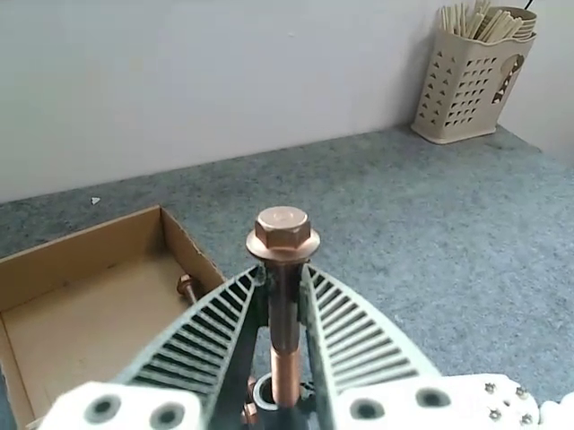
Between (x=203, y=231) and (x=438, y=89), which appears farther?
(x=438, y=89)

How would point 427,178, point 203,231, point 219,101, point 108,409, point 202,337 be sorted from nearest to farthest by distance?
point 108,409 < point 202,337 < point 203,231 < point 219,101 < point 427,178

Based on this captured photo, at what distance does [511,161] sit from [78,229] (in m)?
0.601

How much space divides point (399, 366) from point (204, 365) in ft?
0.139

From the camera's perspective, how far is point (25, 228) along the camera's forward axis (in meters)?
0.407

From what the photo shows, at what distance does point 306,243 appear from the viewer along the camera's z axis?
11.9 cm

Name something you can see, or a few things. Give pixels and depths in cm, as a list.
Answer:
- bolt (282,235): 11.4 cm

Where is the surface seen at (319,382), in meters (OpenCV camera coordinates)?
(0.007, 0.037, 0.089)

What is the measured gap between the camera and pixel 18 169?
0.423m

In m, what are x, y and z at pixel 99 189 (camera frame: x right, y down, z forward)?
(-0.216, -0.030, 0.466)

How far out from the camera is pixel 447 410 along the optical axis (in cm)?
7.2

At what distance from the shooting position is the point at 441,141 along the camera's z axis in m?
0.635

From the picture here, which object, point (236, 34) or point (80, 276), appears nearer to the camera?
point (80, 276)

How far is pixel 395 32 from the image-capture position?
55.0 cm

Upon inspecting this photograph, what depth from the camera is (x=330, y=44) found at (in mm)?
512

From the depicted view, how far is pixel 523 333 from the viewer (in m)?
0.373

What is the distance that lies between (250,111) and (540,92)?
1.934 ft

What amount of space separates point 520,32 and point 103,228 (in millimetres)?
600
